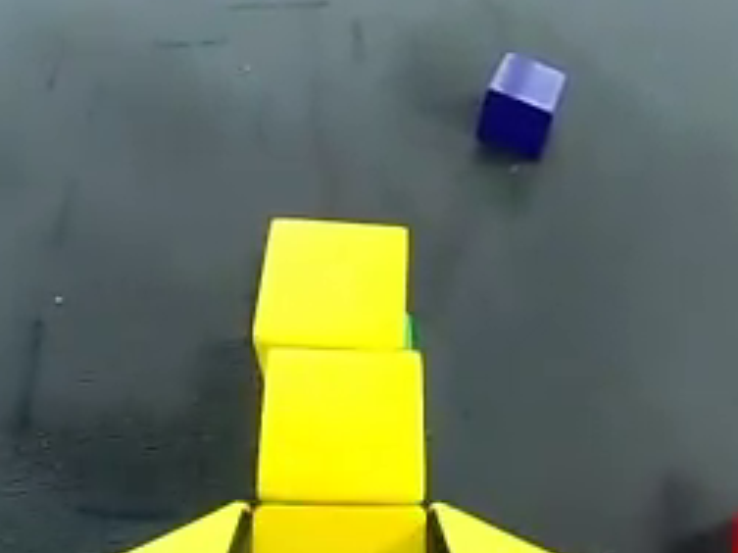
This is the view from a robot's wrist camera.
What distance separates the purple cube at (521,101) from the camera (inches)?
Roughly 9.6 inches from the viewpoint.
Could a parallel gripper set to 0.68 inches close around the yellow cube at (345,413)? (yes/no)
No.
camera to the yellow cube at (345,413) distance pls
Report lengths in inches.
Estimated at 4.5 inches.
